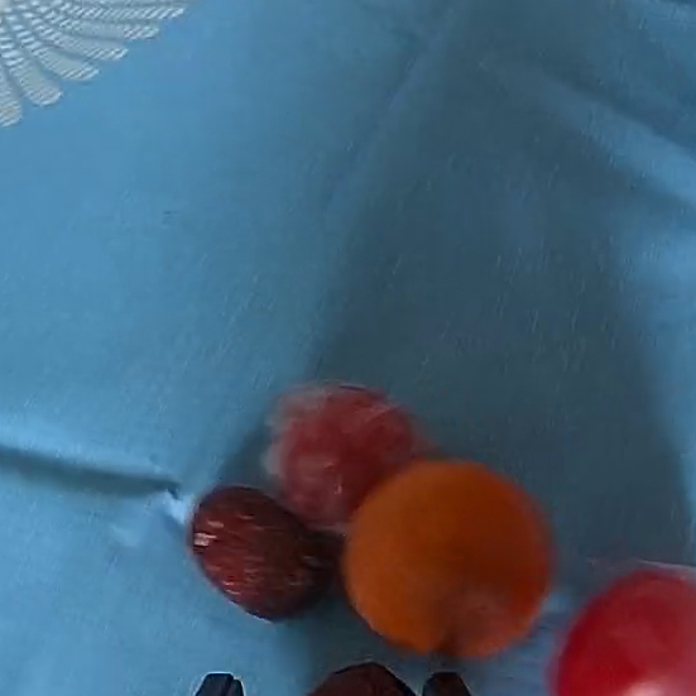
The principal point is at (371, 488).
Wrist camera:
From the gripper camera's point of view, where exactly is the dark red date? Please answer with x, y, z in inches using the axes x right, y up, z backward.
(-0.6, -0.6, -6.8)
